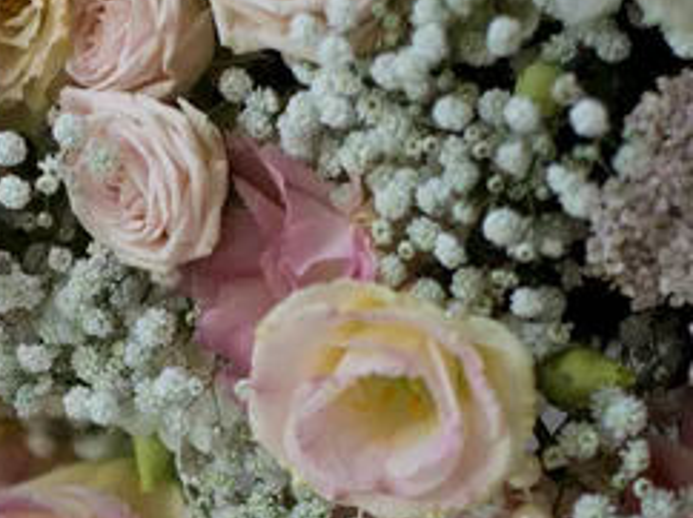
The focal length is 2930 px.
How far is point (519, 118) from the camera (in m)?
0.629
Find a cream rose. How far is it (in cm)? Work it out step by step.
Pixel: (390, 399)
Endpoints: (253, 359), (525, 442)
Apparent size = √((525 - 253)² + (442 - 359)²) = 284 px
Real size ≈ 6.2 cm
Distance = focal length · real size / apparent size = 2930 · 6.2 / 284 = 64.0 cm
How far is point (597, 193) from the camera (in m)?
0.630
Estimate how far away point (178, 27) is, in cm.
66.4
